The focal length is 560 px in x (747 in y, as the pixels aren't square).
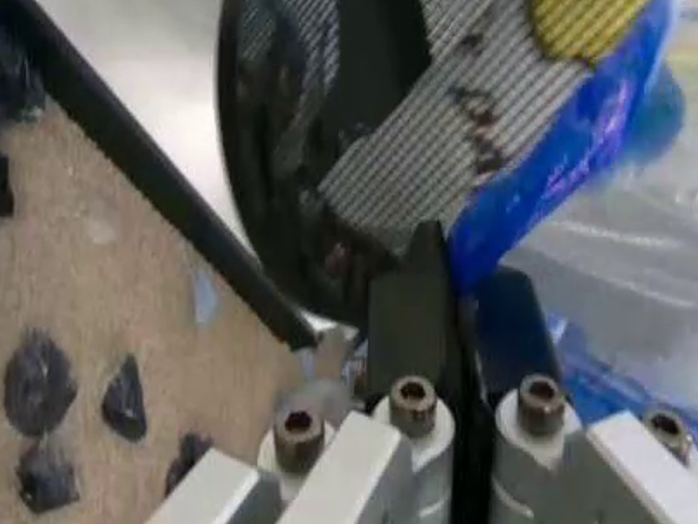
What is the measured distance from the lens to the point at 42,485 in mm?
458

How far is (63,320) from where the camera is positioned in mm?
503

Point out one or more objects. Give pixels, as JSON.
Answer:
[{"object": "bin", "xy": [360, 63]}]

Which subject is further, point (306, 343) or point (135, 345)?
point (306, 343)

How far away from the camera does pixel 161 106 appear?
1.786 feet

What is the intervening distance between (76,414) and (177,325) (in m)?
0.147

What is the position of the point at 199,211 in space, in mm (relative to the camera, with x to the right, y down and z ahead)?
(-166, -43, 646)

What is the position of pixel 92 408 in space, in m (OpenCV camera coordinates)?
(-0.225, 0.097, 0.513)

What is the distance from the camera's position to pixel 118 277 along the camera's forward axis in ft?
1.858

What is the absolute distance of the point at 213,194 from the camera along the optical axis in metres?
0.631

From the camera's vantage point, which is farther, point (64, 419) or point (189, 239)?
point (189, 239)

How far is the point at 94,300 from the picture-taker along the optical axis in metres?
0.537

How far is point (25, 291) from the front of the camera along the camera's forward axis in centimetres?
47.7

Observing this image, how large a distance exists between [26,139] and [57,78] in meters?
0.050

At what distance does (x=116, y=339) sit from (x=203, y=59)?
216 mm

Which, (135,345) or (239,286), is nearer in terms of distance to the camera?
(135,345)

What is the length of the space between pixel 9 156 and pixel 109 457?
21.1 cm

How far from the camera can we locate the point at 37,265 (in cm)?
49.1
